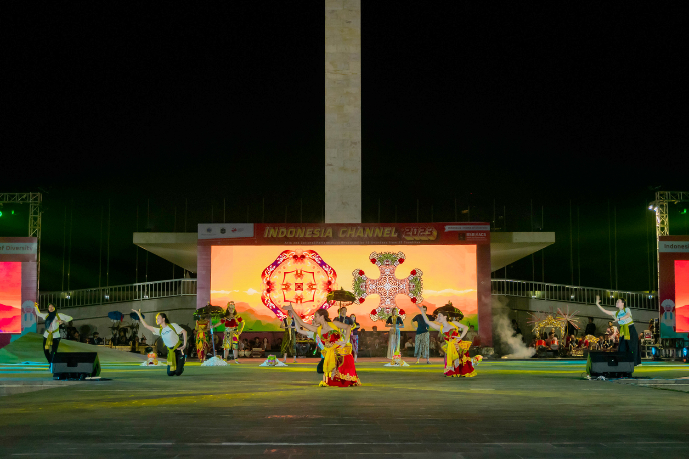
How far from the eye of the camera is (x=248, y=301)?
24.1 metres

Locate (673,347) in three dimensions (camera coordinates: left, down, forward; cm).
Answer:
(-1091, 391, 2294)

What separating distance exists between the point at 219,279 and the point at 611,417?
18.1 meters

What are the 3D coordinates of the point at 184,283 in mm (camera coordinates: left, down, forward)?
(6408, 2185, 27766)

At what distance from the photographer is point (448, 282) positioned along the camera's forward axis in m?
24.1

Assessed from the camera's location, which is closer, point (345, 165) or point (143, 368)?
point (143, 368)

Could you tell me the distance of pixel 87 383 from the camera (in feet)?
38.3

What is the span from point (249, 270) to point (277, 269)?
3.22 ft

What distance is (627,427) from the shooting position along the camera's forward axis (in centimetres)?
681

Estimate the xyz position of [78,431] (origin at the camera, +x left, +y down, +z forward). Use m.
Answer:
(2.54, 1.93, 6.60)

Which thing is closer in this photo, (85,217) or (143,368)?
(143,368)

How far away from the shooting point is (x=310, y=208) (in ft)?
103

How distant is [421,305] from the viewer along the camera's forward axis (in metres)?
23.9

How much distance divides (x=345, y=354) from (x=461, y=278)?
13.7 m

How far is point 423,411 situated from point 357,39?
22.9m

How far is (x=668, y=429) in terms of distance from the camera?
21.9 feet

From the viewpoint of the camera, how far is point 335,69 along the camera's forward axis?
1115 inches

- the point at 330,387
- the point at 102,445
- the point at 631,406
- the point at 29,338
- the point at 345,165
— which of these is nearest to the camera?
the point at 102,445

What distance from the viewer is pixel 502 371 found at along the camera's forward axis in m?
15.1

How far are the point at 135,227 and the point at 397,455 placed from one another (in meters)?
34.0

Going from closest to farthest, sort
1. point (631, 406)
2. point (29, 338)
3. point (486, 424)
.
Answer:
point (486, 424) < point (631, 406) < point (29, 338)

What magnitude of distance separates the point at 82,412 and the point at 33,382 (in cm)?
466
